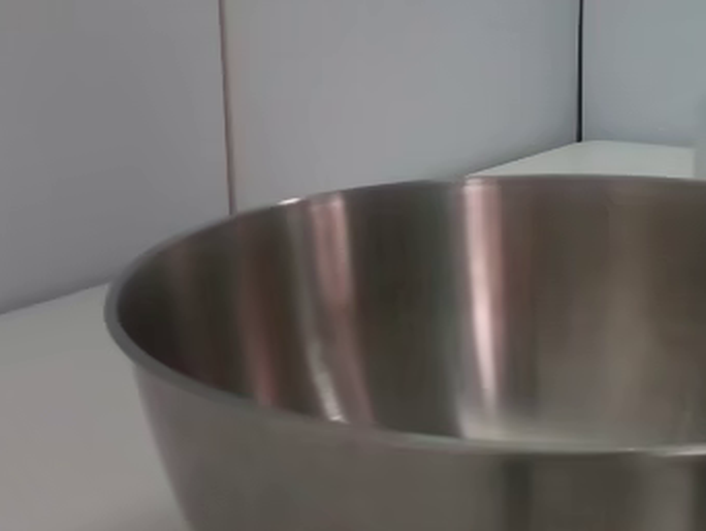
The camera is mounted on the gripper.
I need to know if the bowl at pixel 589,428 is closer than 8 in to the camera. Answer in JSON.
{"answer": false}
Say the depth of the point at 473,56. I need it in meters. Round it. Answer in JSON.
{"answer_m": 0.86}
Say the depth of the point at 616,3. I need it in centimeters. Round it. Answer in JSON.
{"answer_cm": 95}
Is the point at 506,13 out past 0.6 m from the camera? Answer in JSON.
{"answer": true}
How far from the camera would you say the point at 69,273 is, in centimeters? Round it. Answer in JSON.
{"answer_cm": 62}
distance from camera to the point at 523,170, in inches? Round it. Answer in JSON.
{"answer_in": 35}
